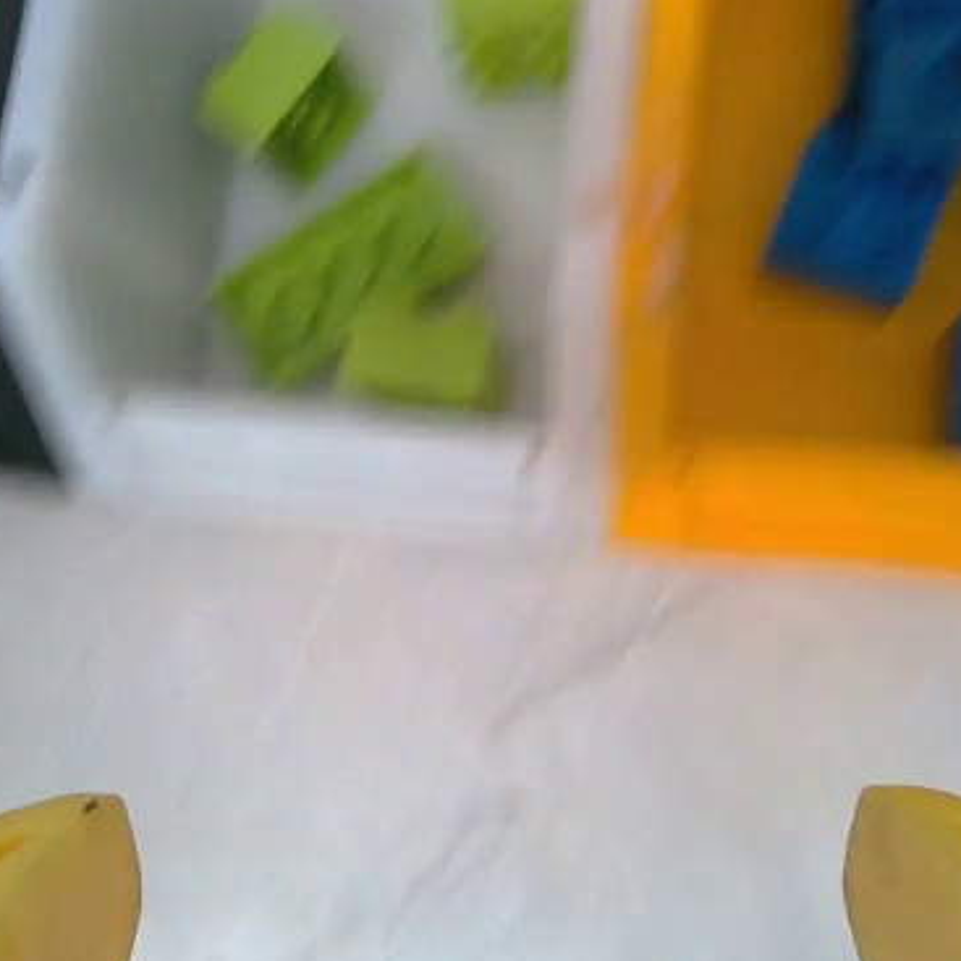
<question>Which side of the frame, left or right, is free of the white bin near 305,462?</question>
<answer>Right</answer>
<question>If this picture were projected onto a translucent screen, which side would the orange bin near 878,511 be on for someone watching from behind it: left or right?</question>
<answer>Left</answer>
